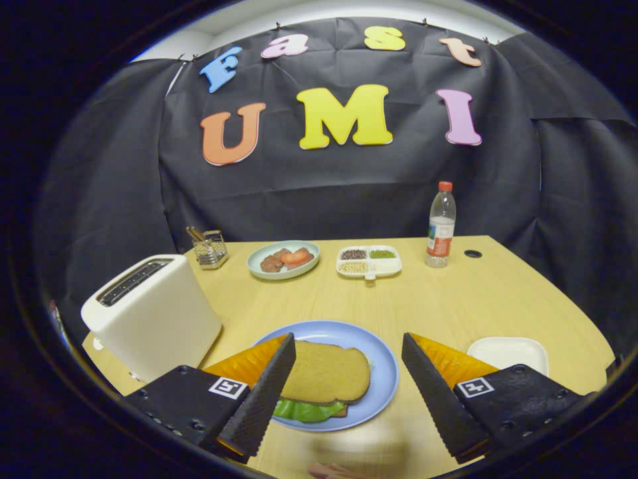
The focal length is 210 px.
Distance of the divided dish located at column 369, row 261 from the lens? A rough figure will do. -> I'd say 20 in.
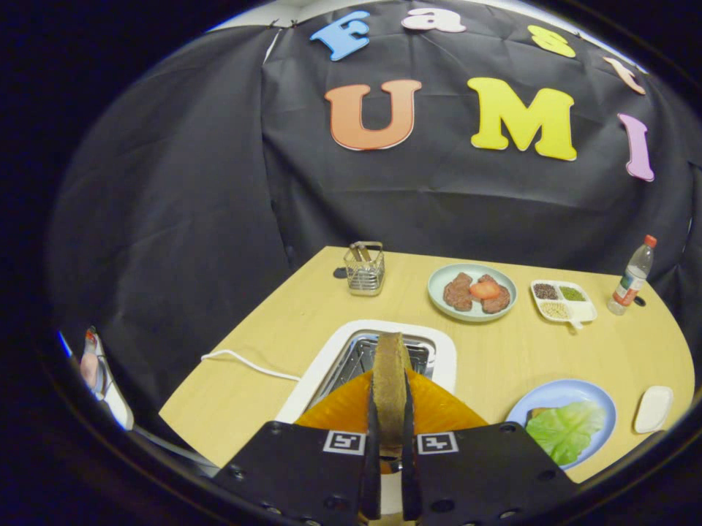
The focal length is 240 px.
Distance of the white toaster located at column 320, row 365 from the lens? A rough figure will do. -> I'd say 7 in.
